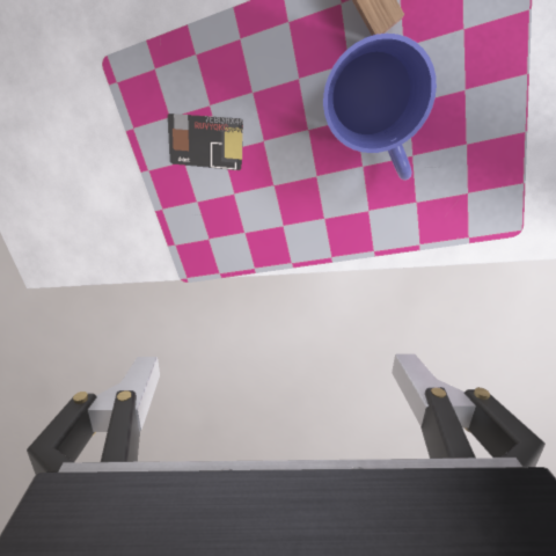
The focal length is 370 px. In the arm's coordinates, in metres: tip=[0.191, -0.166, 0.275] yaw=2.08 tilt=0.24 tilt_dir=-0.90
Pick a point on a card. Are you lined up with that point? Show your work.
Card: at (205, 141)
Where the gripper would land: (321, 193)
Gap right in the image ≈ -0.130 m
Gap up in the image ≈ 0.052 m
Image right, in the arm's axes = (cos(yaw), sin(yaw)) = (cos(2.08), sin(2.08)) = (-0.487, 0.873)
Image up, in the arm's axes = (-sin(yaw), cos(yaw)) = (-0.873, -0.487)
Move = gap right × image right + gap up × image up = -0.130 × (-0.487, 0.873) + 0.052 × (-0.873, -0.487) = (0.018, -0.139) m
Target = tip + move = (0.191, -0.166) + (0.018, -0.139) = (0.209, -0.305) m
Length of the move = √(0.018² + (-0.139)²) = 0.140 m
Lined up (within 0.02 m)? 0.140 ≥ 0.02, so no
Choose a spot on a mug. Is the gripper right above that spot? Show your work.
Mug: at (380, 96)
Where the gripper would land: (321, 193)
Gap right in the image ≈ 0.049 m
Gap up in the image ≈ 0.095 m
Image right, in the arm's axes = (cos(yaw), sin(yaw)) = (cos(2.08), sin(2.08)) = (-0.487, 0.873)
Image up, in the arm's axes = (-sin(yaw), cos(yaw)) = (-0.873, -0.487)
Move = gap right × image right + gap up × image up = 0.049 × (-0.487, 0.873) + 0.095 × (-0.873, -0.487) = (-0.107, -0.003) m
Target = tip + move = (0.191, -0.166) + (-0.107, -0.003) = (0.084, -0.169) m
Length of the move = √((-0.107)² + (-0.003)²) = 0.107 m
Lined up (within 0.02 m)? 0.107 ≥ 0.02, so no
